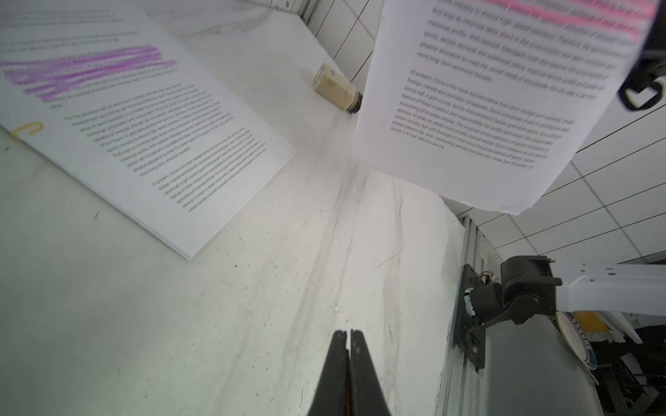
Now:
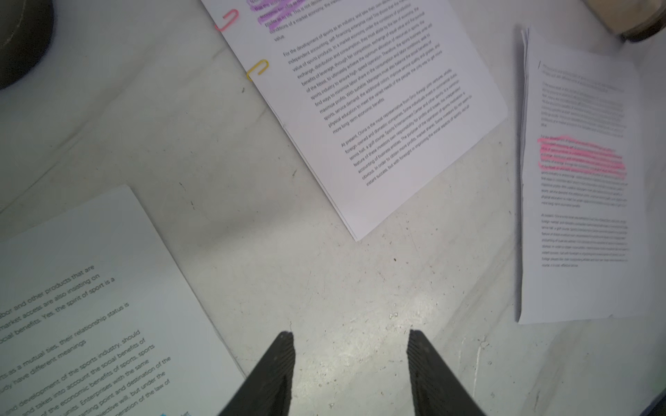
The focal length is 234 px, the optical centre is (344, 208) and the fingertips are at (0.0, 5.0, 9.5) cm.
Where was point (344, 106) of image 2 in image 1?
[148, 155]
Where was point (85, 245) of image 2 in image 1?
out of view
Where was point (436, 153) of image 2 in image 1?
[249, 180]
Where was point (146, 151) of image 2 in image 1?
out of view
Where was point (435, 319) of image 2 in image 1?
[289, 303]
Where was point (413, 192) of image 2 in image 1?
[237, 210]
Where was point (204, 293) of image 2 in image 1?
out of view
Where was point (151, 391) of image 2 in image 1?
out of view
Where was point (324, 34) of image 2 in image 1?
[114, 105]
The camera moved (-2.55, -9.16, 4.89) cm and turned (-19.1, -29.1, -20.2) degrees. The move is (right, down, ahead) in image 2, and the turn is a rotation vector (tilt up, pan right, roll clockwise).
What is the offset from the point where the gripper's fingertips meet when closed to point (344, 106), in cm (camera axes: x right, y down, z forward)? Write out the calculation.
Same point in image 1: (148, 155)
Lens distortion: small
With the camera's turn undone = (148, 155) rotated by (19.1, 29.1, 20.2) degrees = (321, 43)
Disparity in y = 43 - 106 = -63 px
Pixels from centre = 43 - 208 = -165 px
Depth = (focal length * move down - pixels from centre * move ahead) / disparity = (234 * (-9.16) - (-165) * 4.89) / (-63) = (-2143.44 - (-806.85)) / (-63) = -1336.59 / (-63) = 21.2 cm
Right of the camera ~ 0.0 cm
Down from the camera ~ -8.7 cm
Offset = (right, down, depth) - fingertips = (0.0, -8.7, 21.2) - (0.0, 5.0, 9.5) = (0.0, -13.7, 11.7) cm
Would the fingertips close on that exact spot? no
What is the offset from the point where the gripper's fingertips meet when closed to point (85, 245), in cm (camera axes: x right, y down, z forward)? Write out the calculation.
Same point in image 1: out of view, so can't triangulate
Depth ~ 15.3 cm
Right of the camera ~ -17.1 cm
Down from the camera ~ 2.3 cm
Offset = (right, down, depth) - fingertips = (-17.1, 2.3, 15.3) - (0.0, 5.0, 9.5) = (-17.1, -2.7, 5.8) cm
Would the fingertips close on that exact spot? no
